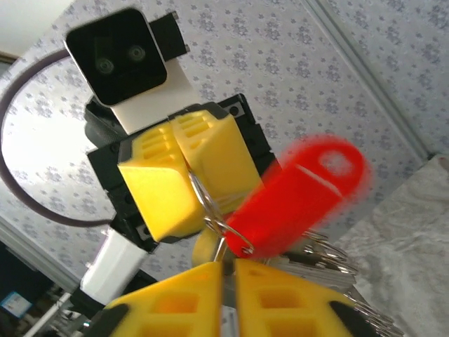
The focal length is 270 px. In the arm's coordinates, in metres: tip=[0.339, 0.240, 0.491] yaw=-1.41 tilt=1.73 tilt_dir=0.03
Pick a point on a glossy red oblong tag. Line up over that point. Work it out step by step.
Glossy red oblong tag: pixel (279, 206)
Where the gripper would land: (228, 272)
Offset right in the image ≈ 0.028 m
Offset up in the image ≈ 0.002 m
Image right, in the arm's axes = (cos(yaw), sin(yaw)) = (cos(-1.41), sin(-1.41)) = (0.160, -0.987)
Image up, in the arm's axes = (-sin(yaw), cos(yaw)) = (0.987, 0.160)
Move = offset right * image right + offset up * image up = 0.028 * (0.160, -0.987) + 0.002 * (0.987, 0.160) = (0.006, -0.027) m
New position = tip + move = (0.339, 0.240) + (0.006, -0.027) = (0.345, 0.213) m
Length of the move = sqrt(0.006^2 + (-0.027)^2) = 0.028 m
Lined up to begin with (within 0.02 m)? 0.028 >= 0.02, so no
